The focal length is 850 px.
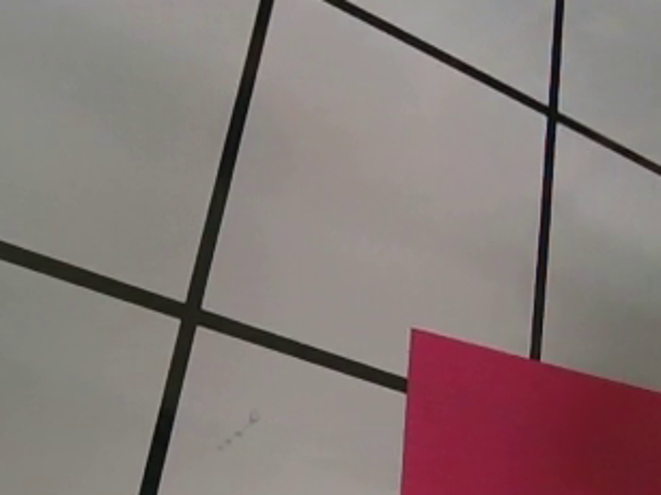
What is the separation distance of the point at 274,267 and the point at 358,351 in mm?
30

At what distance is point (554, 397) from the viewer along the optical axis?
23.8cm

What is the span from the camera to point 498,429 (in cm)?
22.5

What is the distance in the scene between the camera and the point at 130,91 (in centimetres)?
19.8

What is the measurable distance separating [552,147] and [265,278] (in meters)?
0.112

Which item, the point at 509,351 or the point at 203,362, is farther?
the point at 509,351

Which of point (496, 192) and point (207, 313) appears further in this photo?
point (496, 192)

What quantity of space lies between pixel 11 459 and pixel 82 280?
1.55 inches

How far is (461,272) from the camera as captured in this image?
0.234m

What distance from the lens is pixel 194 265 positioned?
0.637 feet

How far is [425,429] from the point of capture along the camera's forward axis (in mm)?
214

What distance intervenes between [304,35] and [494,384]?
0.106 metres

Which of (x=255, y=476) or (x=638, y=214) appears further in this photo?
(x=638, y=214)

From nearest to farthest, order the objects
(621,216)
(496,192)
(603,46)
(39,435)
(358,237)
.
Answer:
(39,435)
(358,237)
(496,192)
(621,216)
(603,46)

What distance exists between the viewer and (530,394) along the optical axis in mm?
234

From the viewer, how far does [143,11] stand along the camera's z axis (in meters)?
0.206

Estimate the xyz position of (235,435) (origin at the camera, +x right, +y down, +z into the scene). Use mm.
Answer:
(-21, 42, 188)

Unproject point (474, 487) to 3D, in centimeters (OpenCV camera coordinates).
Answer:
(3.6, 6.1, 21.6)

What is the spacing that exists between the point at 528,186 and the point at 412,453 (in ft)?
0.302

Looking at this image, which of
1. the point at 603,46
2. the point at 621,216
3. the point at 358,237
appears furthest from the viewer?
the point at 603,46

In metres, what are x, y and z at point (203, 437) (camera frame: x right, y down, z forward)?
(-0.028, 0.041, 0.184)

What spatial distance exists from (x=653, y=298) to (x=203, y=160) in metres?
0.152

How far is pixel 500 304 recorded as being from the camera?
23.8 cm
